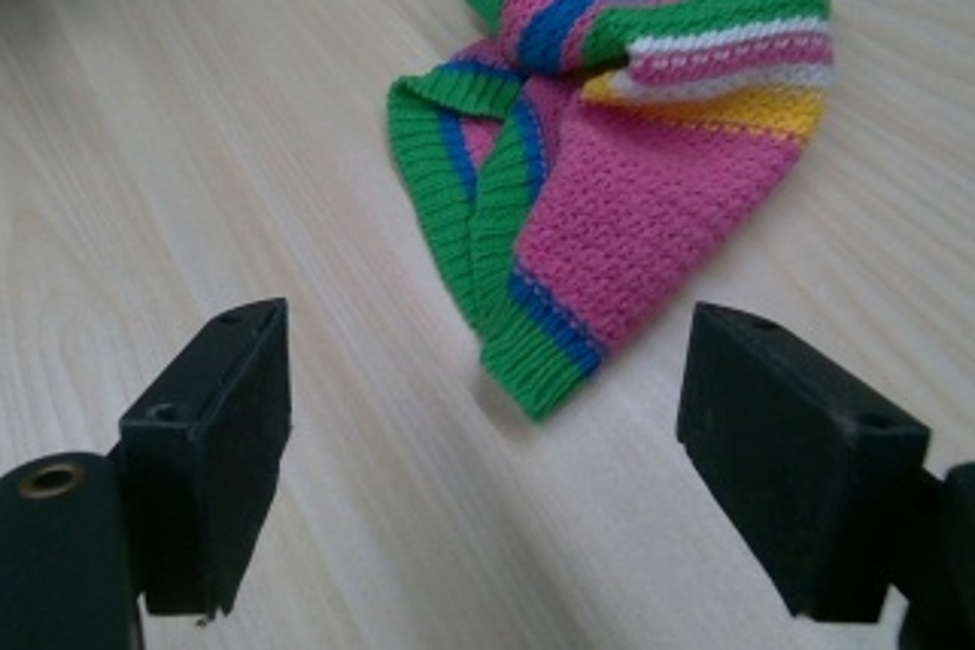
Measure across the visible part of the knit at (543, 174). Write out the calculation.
Real size ≈ 10.9 cm
Opposite edges: (402, 174), (785, 174)
Apparent size = 785 − 402 = 383 px
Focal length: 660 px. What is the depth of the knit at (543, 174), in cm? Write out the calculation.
Depth = focal length × real size ÷ apparent size = 660 × 10.9 ÷ 383 = 18.8 cm
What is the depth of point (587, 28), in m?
0.17
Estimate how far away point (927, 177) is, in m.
0.19
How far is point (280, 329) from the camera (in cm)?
9.5
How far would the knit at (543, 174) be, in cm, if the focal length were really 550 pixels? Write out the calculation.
Depth = focal length × real size ÷ apparent size = 550 × 10.9 ÷ 383 = 15.7 cm
